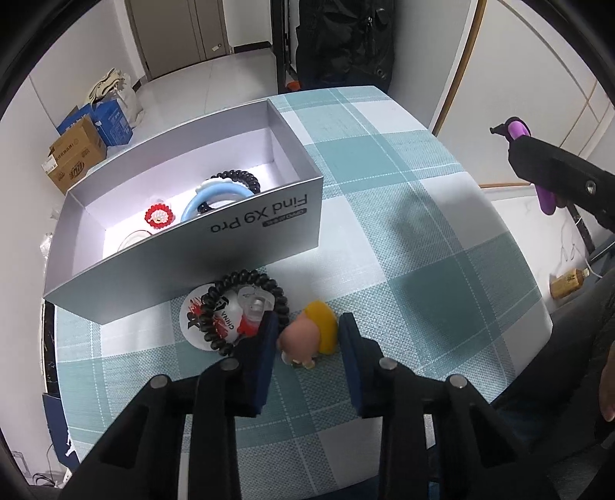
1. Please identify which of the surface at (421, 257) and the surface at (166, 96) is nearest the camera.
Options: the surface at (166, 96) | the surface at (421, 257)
the surface at (421, 257)
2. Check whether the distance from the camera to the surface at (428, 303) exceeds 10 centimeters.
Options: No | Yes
Yes
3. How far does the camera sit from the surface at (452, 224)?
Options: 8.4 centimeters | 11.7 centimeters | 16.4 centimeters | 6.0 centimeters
16.4 centimeters
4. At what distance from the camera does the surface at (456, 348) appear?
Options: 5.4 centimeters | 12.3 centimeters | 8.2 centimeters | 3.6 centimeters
12.3 centimeters
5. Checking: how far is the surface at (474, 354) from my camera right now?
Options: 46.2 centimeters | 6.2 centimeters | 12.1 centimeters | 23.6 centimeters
12.1 centimeters
